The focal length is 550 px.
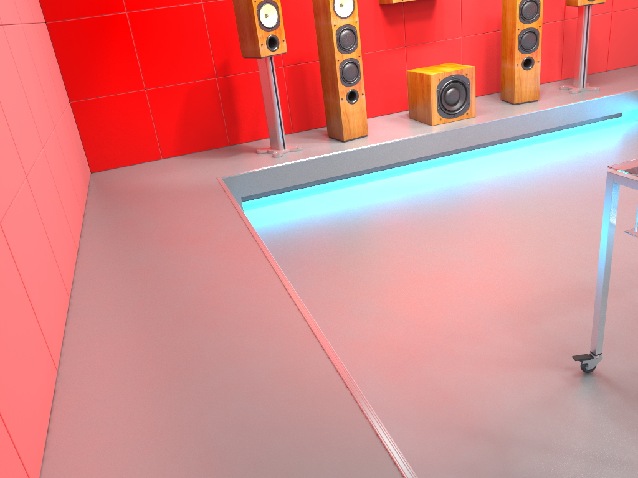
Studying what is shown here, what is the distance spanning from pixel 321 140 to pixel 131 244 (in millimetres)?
1789

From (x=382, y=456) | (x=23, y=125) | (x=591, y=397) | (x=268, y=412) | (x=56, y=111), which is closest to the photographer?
(x=382, y=456)

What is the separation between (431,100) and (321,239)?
1.53 metres

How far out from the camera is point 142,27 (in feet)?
12.1

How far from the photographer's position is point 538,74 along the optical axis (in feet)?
13.7

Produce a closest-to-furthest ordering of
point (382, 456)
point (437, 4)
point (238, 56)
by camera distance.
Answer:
point (382, 456) → point (238, 56) → point (437, 4)

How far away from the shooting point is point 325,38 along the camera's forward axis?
11.9 feet

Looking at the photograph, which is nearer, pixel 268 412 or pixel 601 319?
pixel 268 412

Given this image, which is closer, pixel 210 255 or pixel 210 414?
pixel 210 414

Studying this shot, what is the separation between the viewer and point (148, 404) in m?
1.51

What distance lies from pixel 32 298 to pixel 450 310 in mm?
1493

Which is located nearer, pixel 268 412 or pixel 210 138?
pixel 268 412

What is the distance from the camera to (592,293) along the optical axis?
2.20m

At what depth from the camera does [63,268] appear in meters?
2.17

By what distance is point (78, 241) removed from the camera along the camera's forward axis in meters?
2.69

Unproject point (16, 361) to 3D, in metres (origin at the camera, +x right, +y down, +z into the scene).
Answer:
(-0.74, 0.30, 1.35)

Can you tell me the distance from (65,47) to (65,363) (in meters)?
2.59

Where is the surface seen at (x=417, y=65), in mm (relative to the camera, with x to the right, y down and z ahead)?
(789, -1386, 4412)

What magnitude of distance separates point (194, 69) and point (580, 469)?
3.40m

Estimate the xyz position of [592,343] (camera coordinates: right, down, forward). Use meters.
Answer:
(0.86, 0.33, 1.74)

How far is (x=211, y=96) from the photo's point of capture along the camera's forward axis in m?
3.98

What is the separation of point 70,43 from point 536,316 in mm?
3252

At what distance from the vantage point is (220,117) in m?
4.05
